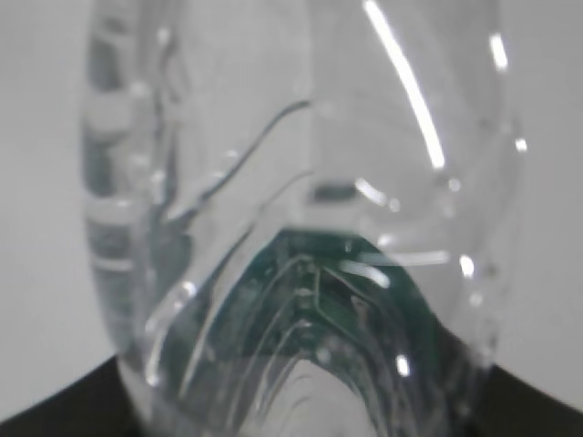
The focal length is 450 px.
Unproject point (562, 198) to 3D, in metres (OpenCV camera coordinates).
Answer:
(0.181, -0.003, 0.303)

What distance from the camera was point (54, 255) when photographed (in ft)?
1.310

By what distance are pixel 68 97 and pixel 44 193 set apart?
0.276 ft

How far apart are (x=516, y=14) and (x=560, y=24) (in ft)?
0.096

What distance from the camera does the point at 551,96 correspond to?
0.309 meters

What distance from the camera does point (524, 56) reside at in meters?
0.318

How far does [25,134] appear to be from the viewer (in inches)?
13.73

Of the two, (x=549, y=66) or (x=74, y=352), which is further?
(x=74, y=352)

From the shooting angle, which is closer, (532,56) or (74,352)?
(532,56)

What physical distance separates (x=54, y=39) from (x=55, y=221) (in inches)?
5.98

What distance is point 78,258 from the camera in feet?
1.410

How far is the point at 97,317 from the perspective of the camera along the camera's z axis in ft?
1.547

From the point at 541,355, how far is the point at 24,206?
0.395 m

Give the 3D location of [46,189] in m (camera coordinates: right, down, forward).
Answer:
(-0.207, -0.011, 0.379)

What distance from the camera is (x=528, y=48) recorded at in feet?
1.036

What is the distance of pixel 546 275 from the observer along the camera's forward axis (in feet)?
0.989

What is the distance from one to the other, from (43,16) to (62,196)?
147 mm

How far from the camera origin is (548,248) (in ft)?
0.995

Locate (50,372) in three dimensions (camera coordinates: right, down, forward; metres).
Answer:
(-0.225, 0.158, 0.417)

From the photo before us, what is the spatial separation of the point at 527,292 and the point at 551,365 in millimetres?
48

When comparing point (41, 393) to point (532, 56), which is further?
point (41, 393)
